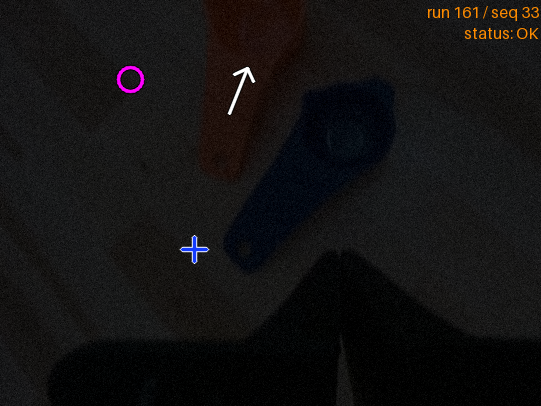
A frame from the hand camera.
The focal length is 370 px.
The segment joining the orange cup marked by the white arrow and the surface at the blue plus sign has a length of 11.3 centimetres.
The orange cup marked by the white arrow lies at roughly 21.3 centimetres from the camera.
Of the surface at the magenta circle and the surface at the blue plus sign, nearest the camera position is the surface at the blue plus sign.
